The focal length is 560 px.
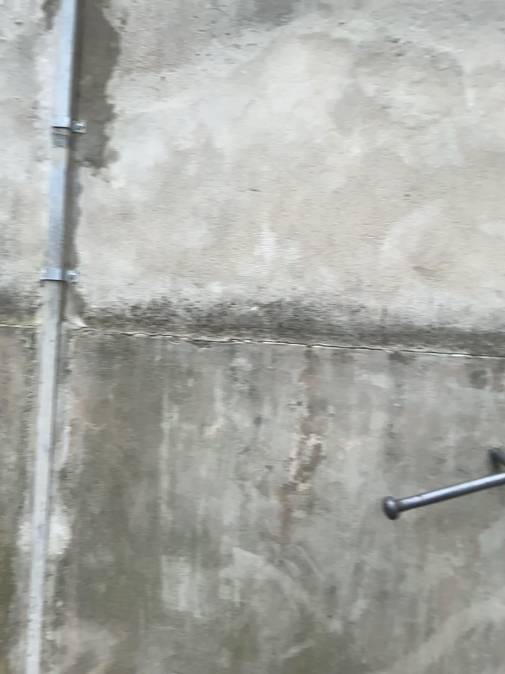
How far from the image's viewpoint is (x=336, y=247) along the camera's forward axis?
148 cm

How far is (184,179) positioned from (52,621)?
4.01 ft

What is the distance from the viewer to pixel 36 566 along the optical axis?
148cm

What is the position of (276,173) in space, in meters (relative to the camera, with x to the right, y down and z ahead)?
(0.07, -0.41, 1.48)

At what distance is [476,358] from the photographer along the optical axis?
1439mm

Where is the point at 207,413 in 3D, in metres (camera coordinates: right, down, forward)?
(-0.11, 0.22, 1.46)

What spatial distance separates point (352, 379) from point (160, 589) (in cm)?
75

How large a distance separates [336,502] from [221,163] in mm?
941

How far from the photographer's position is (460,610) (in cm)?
146

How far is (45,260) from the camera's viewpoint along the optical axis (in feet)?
4.82

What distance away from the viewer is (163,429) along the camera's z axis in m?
1.46

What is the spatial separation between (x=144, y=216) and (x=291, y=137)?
44 cm

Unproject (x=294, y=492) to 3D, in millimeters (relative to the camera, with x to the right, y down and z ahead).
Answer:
(113, 425, 1460)

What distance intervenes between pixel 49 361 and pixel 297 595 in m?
0.89

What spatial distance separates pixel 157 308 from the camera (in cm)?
147

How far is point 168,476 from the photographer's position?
147 centimetres

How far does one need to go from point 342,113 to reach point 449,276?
51cm

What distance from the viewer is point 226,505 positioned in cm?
147
